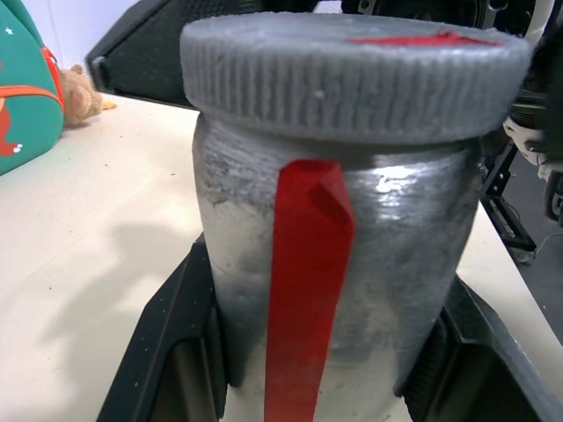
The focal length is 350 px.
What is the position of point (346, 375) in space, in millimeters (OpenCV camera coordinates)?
(11, 28, 60)

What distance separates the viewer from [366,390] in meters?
0.063

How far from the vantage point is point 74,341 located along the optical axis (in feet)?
0.702

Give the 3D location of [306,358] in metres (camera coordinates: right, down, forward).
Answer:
(0.004, 0.024, 0.058)

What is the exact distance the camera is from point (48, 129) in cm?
37.6

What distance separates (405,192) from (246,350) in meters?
0.039

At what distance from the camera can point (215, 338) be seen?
0.207ft

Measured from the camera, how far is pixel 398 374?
6.5 cm

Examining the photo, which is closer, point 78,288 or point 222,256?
point 222,256

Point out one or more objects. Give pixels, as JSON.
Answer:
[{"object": "jar", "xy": [334, 264]}]

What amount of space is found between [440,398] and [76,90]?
468 mm

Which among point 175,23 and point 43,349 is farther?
point 43,349

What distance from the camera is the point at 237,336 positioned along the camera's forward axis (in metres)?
0.063

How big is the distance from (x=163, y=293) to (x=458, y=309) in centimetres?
5.5

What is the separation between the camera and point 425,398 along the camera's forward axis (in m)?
0.065

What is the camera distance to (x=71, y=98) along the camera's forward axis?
0.402m

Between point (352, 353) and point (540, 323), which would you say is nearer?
point (352, 353)
